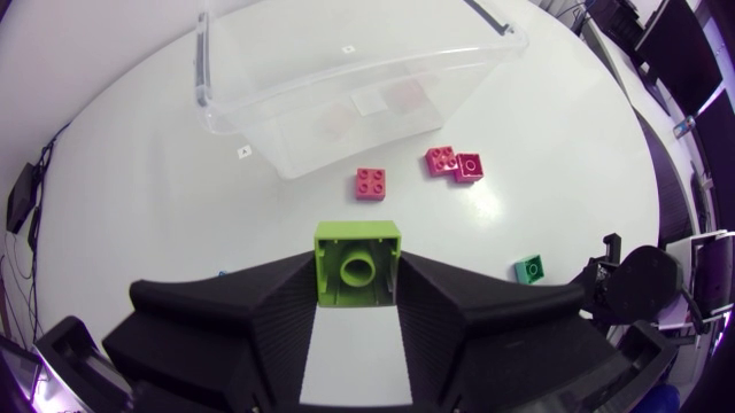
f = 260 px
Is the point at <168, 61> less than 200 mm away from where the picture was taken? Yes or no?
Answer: No
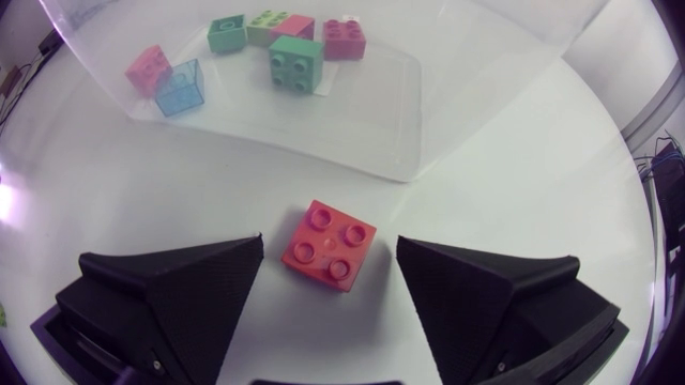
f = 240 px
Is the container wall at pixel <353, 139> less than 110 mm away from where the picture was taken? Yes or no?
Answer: No
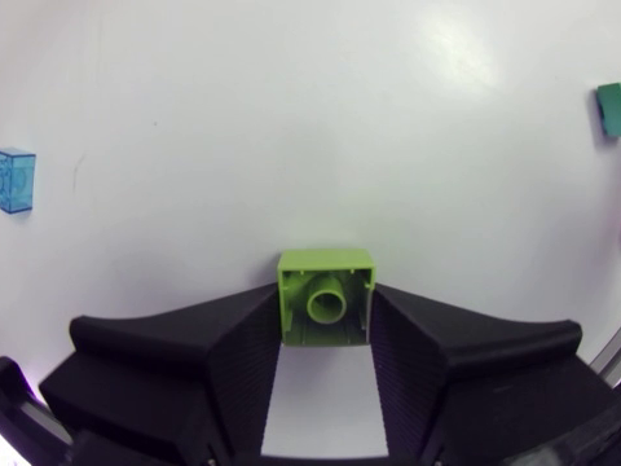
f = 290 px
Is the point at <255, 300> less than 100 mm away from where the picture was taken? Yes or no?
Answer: Yes
